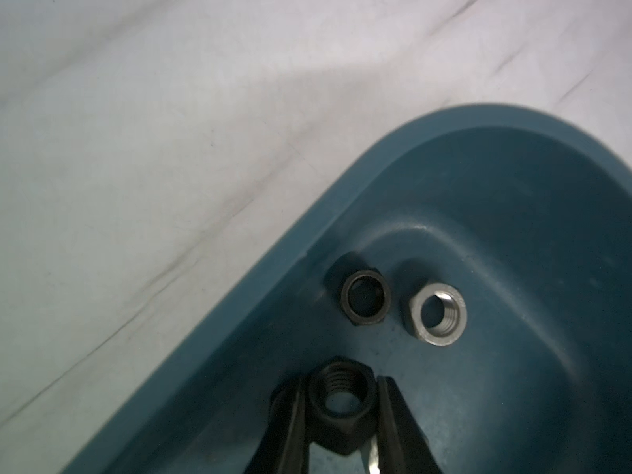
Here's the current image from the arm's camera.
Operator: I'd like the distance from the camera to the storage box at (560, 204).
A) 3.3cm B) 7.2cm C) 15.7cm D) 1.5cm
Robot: B
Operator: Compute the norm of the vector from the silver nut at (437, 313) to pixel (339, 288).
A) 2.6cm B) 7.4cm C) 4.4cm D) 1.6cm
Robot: C
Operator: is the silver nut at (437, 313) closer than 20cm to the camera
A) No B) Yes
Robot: B
